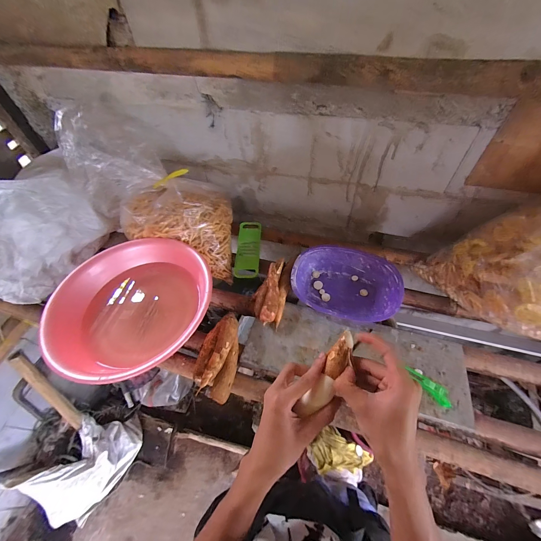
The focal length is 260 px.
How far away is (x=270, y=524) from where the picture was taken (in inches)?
14.29

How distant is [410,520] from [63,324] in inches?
31.38

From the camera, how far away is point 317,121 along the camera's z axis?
740 millimetres

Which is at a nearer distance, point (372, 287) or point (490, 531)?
point (372, 287)

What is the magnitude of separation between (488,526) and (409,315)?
97.3 cm

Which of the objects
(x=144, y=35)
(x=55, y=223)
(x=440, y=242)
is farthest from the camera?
(x=440, y=242)

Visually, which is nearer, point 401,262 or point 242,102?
point 242,102

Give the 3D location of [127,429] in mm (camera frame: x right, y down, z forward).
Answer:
(-738, 818, 1330)

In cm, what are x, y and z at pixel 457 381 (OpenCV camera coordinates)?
(43.8, 26.0, 60.6)

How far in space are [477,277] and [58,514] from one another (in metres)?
1.805

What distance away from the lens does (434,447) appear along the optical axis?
0.540 m

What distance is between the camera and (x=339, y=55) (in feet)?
1.856

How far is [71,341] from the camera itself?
0.669 meters

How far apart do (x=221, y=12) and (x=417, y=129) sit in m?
0.546

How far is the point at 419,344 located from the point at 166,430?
1.308 meters

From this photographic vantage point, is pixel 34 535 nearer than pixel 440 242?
No

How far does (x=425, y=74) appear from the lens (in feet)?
1.783

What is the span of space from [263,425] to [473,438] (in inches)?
20.28

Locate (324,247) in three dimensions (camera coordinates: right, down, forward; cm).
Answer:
(16.9, -7.0, 80.4)

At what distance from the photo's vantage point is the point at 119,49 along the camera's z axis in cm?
69.5

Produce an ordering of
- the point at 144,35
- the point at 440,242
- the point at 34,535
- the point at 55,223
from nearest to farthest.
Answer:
the point at 144,35 → the point at 55,223 → the point at 440,242 → the point at 34,535

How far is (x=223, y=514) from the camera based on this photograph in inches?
12.26

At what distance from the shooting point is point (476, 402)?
1386 mm
